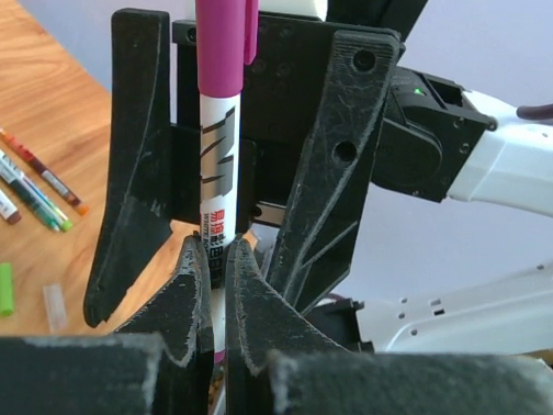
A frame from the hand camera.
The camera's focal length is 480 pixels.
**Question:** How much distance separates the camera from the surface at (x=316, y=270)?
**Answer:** 0.197 m

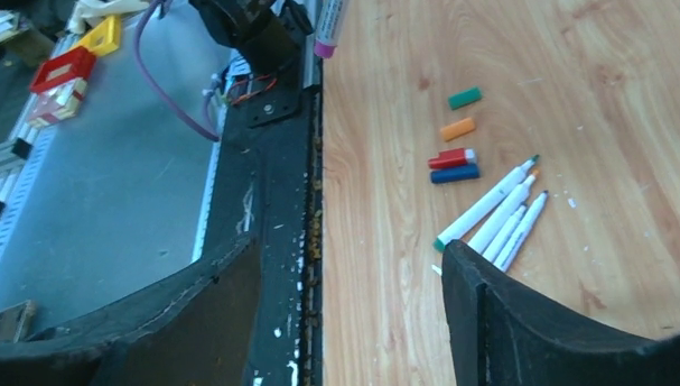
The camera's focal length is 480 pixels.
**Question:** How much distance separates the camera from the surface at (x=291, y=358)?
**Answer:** 0.395 m

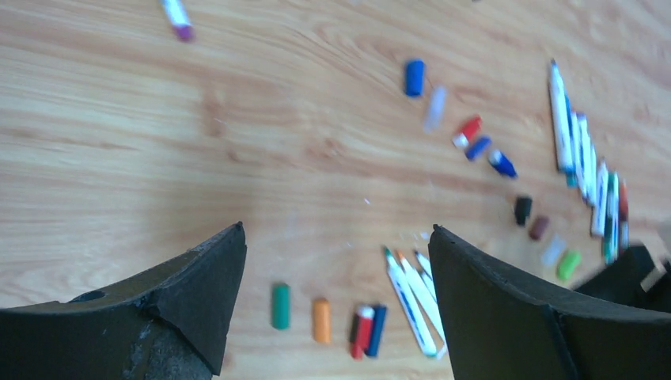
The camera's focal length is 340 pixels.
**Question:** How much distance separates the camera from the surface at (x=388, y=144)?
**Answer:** 0.307 m

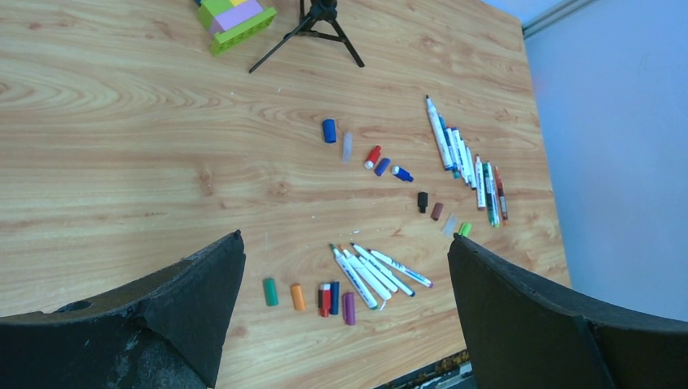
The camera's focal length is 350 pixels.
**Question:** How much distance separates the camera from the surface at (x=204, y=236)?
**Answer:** 0.384 m

